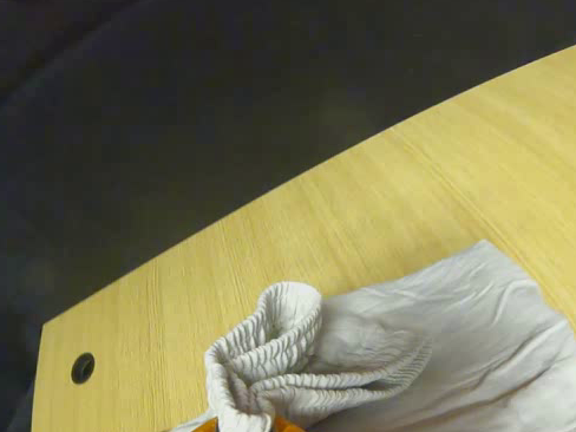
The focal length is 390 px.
- How far into the scene is the spot at (290, 123), counting from the camera? (in cm)
- 41.3 cm
- Which sits closer to the camera, the spot at (249, 236) or the spot at (106, 33), in this frame?
- the spot at (106, 33)
- Camera-to-spot at (505, 144) range? (in cm)
- 41.2 cm
- How far into the scene is the spot at (372, 76), counting from the camera? (in cm)
- 39.2 cm
- distance from camera to the spot at (213, 136)? (in cm)
- 39.2 cm
